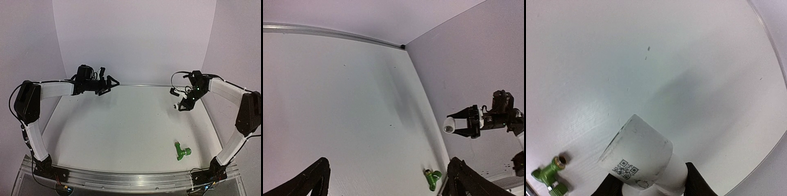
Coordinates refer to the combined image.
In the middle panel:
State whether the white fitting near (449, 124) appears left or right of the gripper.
right
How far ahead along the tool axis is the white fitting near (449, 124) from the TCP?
0.249 meters
